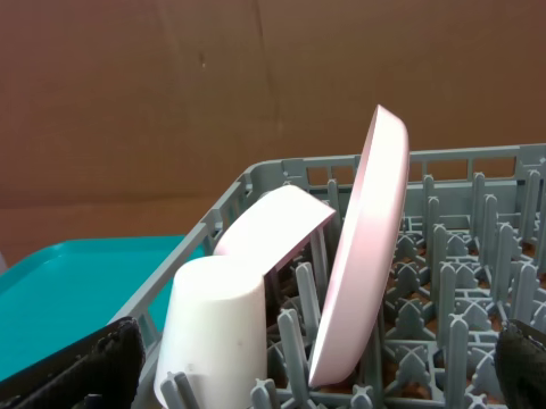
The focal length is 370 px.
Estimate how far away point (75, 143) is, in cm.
66.7
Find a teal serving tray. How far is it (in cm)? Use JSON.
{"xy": [56, 297], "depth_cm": 44.1}
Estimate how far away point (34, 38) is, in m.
0.59
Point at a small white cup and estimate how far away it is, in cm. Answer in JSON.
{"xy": [213, 340], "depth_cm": 21.8}
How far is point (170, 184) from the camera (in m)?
0.67
